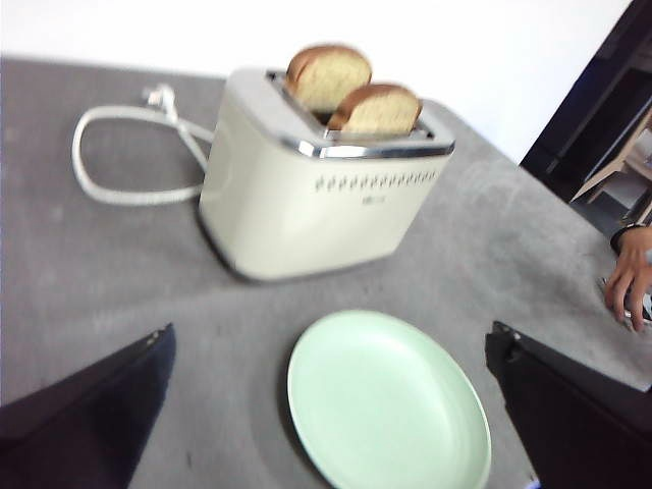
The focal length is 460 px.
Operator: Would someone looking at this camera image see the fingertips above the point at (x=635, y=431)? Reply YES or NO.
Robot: YES
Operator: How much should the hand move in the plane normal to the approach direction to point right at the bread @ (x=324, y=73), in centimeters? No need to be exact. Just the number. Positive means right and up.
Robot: (-1, 7)
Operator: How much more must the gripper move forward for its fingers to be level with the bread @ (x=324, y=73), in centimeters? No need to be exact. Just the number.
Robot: 38
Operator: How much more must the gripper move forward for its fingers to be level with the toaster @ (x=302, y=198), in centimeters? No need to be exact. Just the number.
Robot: 30
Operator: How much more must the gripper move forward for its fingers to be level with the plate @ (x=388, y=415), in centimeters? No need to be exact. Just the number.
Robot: 23
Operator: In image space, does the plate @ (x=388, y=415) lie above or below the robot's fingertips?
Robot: below
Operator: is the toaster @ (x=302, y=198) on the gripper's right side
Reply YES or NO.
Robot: NO
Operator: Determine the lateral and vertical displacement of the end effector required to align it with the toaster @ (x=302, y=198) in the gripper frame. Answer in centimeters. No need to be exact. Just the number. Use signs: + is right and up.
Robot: (-3, -4)
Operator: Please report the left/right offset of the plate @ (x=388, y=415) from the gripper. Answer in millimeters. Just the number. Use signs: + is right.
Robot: 51
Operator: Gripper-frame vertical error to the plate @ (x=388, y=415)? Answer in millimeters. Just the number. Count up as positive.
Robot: -228
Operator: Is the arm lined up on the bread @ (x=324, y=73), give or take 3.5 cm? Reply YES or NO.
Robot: NO
